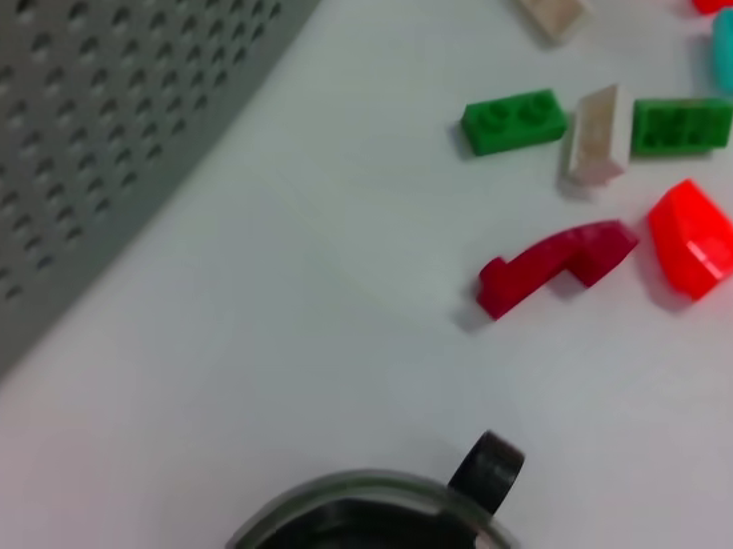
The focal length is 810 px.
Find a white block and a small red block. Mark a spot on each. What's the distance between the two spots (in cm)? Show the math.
White block: at (604, 112), depth ≈ 27.0 cm
Small red block: at (703, 248), depth ≈ 24.6 cm
Gap across the image ≈ 4.9 cm
Depth gap = 27.0 − 24.6 = 2.4 cm
Total distance = √(gap across the image² + depth gap²) = √(4.9² + 2.4²) = 5.5 cm
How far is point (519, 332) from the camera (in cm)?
24.4
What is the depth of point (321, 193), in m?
0.263
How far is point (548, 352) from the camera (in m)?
0.242
